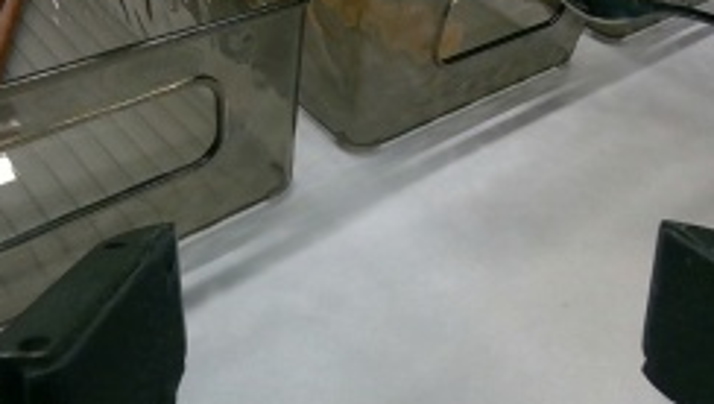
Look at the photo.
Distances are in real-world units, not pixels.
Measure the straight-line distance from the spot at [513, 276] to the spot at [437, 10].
approximately 0.098 metres

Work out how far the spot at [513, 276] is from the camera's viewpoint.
approximately 0.217 metres

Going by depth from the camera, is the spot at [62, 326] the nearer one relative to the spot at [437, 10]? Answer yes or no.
yes

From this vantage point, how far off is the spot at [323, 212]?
approximately 0.229 metres

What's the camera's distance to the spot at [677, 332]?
approximately 0.088 metres

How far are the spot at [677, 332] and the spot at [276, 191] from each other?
approximately 0.161 metres

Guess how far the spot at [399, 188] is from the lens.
approximately 0.242 metres

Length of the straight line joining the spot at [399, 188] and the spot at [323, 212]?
approximately 0.033 metres

